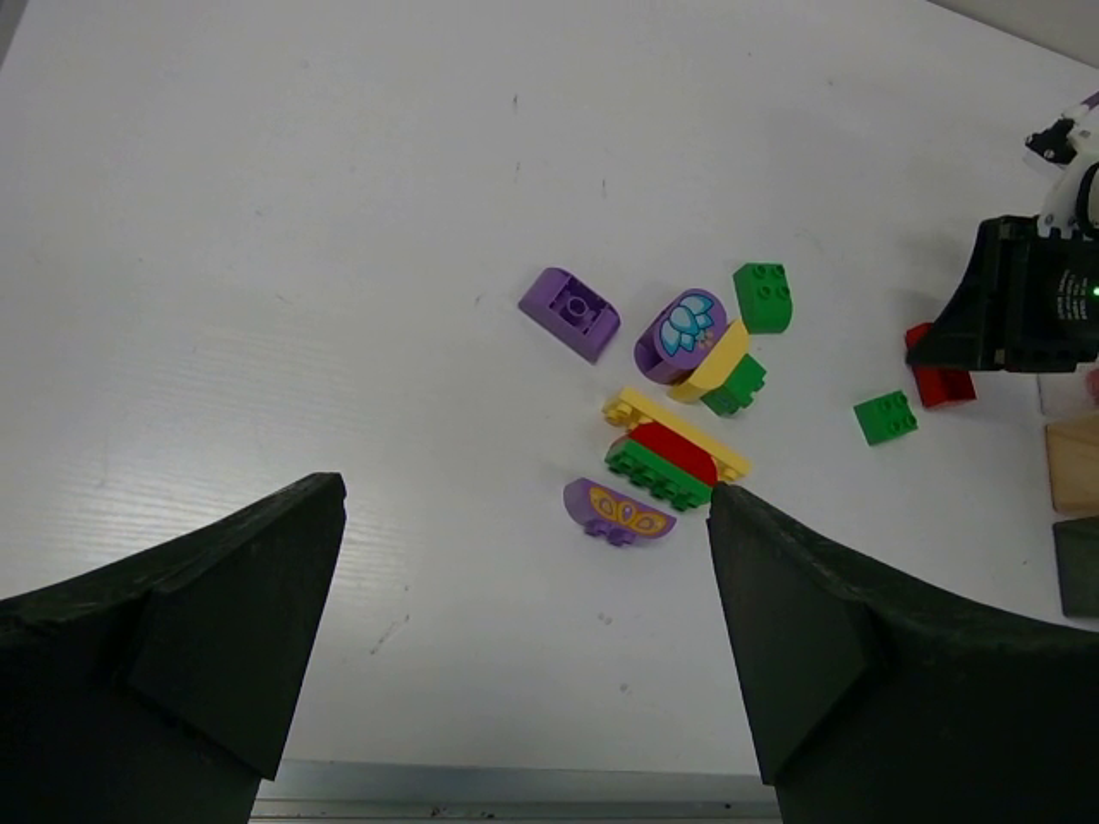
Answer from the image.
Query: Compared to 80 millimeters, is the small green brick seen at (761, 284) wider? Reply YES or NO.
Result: NO.
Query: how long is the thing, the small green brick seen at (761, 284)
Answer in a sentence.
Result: Physically, the small green brick seen at (761, 284) is about 50 millimeters in length.
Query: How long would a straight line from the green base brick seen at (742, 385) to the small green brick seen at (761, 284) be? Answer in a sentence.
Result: Measured in 3D, the distance from the green base brick seen at (742, 385) to the small green brick seen at (761, 284) is 88 millimeters.
